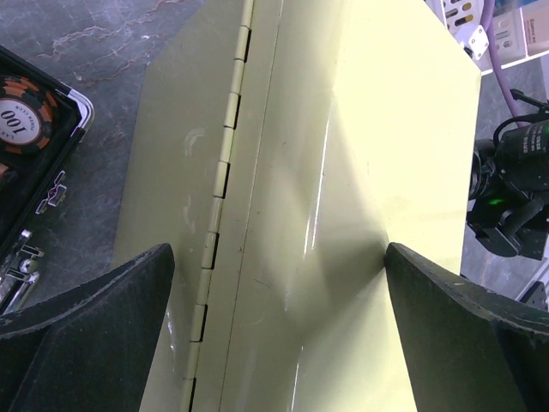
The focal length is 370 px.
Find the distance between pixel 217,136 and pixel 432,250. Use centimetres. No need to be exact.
11 cm

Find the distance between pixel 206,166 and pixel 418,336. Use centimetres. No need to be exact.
9 cm

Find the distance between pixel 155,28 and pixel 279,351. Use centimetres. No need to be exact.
26 cm

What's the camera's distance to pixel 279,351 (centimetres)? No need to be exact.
12 cm

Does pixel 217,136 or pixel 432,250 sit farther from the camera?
Pixel 432,250

